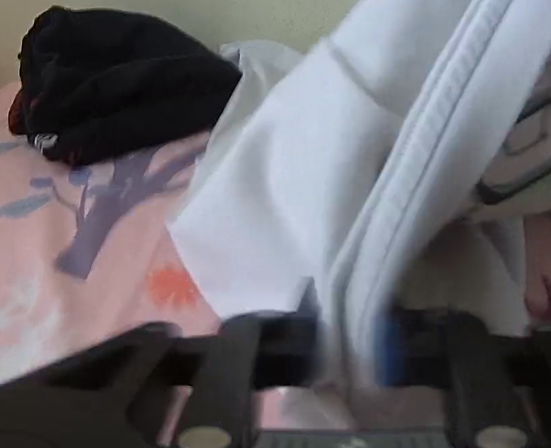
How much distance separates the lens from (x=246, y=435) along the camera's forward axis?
0.212ft

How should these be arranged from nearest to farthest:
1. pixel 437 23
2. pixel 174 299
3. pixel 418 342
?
pixel 418 342 → pixel 437 23 → pixel 174 299

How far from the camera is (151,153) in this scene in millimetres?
390

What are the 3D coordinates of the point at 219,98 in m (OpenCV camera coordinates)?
(-0.051, -0.108, 0.435)

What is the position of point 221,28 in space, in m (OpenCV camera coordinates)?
(-0.069, -0.231, 0.573)

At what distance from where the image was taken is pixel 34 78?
0.389 metres

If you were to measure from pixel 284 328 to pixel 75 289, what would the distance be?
0.589 ft

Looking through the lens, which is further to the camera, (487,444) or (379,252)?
(379,252)

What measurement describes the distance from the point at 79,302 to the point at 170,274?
5.0 cm

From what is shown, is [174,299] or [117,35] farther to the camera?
[117,35]

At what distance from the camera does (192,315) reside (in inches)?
8.99

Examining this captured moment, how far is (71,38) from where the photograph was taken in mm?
441

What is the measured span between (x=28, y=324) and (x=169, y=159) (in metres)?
0.187

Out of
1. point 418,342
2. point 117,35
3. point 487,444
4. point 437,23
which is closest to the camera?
point 487,444

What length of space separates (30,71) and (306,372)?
15.89 inches

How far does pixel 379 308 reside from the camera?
10.5cm

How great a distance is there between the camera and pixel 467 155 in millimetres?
101

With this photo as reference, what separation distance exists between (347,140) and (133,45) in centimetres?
40.3

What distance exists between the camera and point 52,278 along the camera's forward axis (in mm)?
255

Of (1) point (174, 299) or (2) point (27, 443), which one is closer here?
(2) point (27, 443)

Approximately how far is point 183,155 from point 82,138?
82mm

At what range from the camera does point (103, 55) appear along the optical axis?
0.443 m

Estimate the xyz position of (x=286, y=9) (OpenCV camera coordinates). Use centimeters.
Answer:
(0.8, -24.9, 55.4)
